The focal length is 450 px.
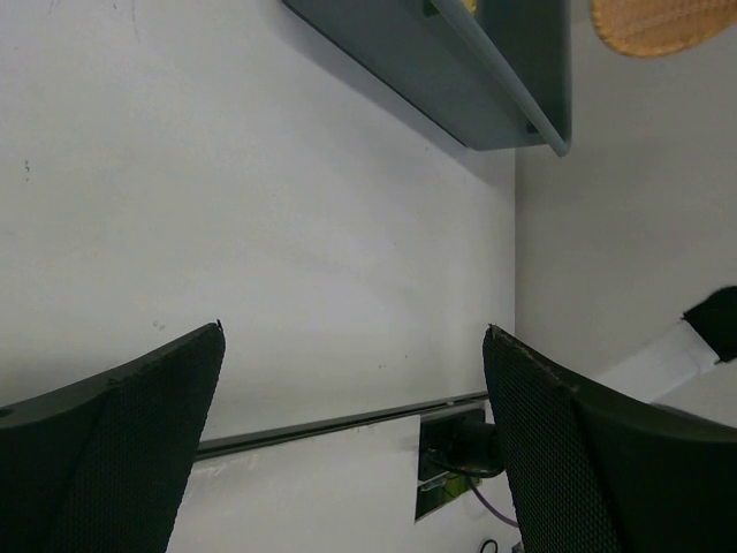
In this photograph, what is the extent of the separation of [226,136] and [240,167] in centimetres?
2.6

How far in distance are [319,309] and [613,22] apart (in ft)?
1.255

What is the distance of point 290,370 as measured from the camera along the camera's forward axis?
400 millimetres

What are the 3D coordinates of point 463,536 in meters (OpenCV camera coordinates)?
(0.138, 0.371, 0.652)

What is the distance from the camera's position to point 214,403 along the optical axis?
0.337 m

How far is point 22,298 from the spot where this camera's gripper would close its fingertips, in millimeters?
207

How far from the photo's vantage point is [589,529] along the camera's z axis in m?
0.076

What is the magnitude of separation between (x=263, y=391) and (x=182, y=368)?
27.0cm

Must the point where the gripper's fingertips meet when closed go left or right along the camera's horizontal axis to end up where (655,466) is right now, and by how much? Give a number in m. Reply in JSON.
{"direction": "right", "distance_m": 0.043}

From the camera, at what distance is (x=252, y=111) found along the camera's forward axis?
377 millimetres

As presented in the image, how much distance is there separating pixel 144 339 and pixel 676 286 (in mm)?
789

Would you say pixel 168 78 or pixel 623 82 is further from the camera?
pixel 623 82

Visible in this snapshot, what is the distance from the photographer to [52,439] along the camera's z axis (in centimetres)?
6.9

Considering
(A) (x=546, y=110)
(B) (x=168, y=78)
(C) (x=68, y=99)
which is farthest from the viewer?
(A) (x=546, y=110)

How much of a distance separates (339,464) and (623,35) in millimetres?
492

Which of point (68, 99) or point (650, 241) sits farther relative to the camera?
point (650, 241)

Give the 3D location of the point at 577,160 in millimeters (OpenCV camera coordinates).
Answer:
(397, -228, 854)

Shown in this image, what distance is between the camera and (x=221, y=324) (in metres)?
0.346

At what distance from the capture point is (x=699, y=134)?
741mm

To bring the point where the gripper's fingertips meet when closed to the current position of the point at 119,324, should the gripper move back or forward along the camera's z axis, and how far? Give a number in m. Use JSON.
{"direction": "forward", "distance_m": 0.136}

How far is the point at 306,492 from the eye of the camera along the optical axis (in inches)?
15.86

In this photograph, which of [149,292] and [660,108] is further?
[660,108]

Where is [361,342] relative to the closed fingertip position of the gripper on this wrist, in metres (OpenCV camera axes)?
(-0.002, 0.049, 0.332)

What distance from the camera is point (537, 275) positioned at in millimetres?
874

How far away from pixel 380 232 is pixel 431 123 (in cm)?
20.7

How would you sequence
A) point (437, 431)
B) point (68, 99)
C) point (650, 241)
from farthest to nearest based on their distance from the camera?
1. point (650, 241)
2. point (437, 431)
3. point (68, 99)

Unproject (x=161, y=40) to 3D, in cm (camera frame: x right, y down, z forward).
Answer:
(-14.5, -16.8, 31.4)
